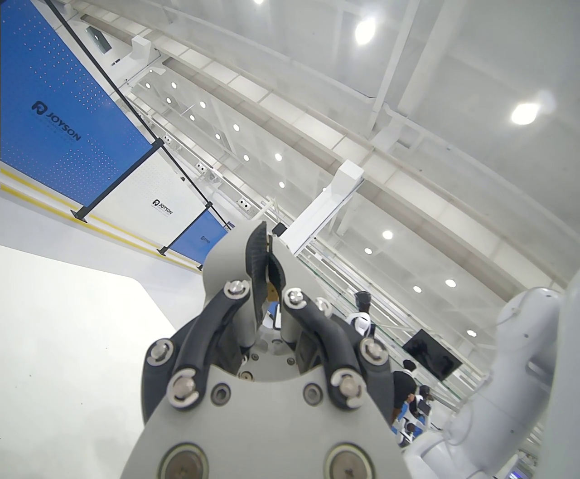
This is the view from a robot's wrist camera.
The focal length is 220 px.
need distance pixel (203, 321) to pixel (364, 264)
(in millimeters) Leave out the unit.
7905
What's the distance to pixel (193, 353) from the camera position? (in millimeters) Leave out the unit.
76
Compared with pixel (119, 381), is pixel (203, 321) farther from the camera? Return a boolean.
false
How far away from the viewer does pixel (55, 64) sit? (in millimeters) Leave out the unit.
1234
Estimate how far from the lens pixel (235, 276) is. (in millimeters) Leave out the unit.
106
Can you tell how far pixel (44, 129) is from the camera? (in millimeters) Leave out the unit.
1415
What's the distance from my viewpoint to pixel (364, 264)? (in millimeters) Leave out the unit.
7329
